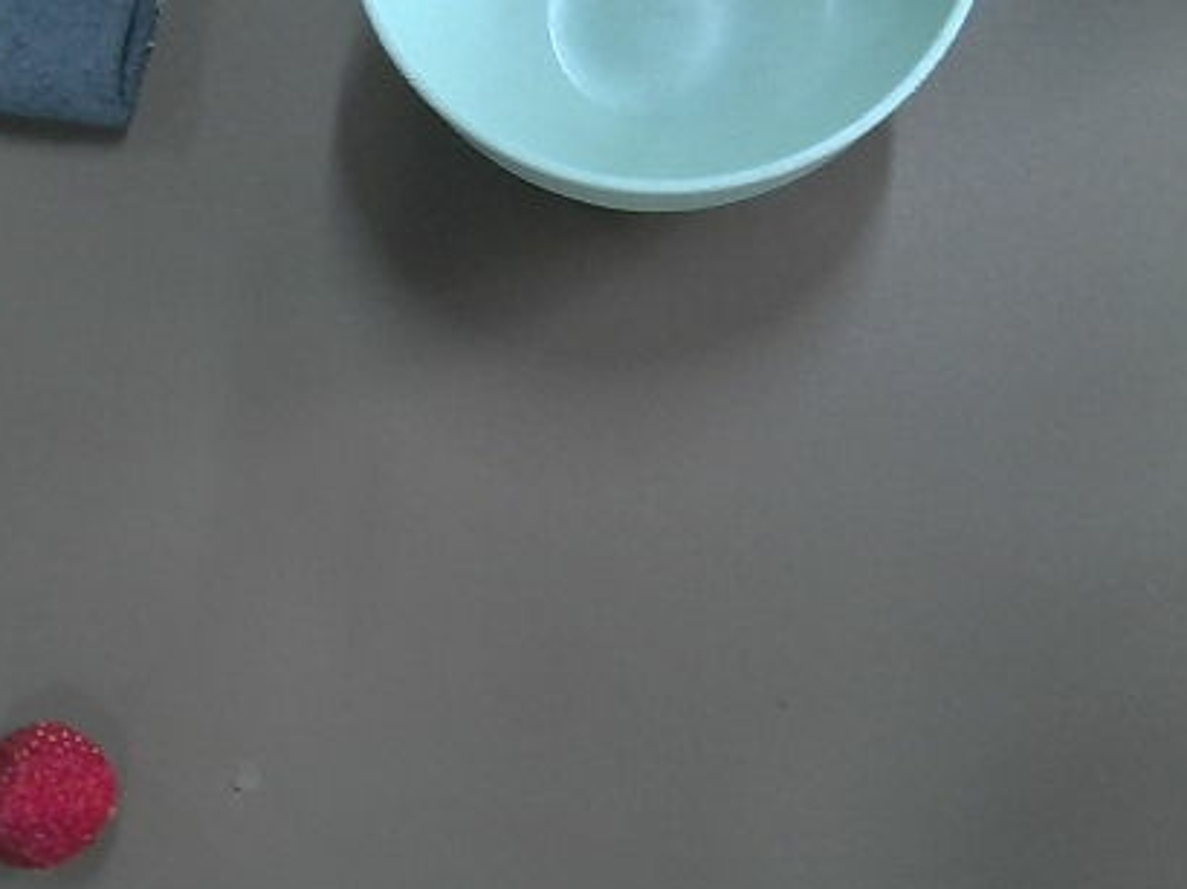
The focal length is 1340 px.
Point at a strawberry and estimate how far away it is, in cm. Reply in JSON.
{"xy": [44, 794], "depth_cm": 28.4}
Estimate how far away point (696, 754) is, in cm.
30.4
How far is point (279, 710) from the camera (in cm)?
31.2
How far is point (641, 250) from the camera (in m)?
0.324
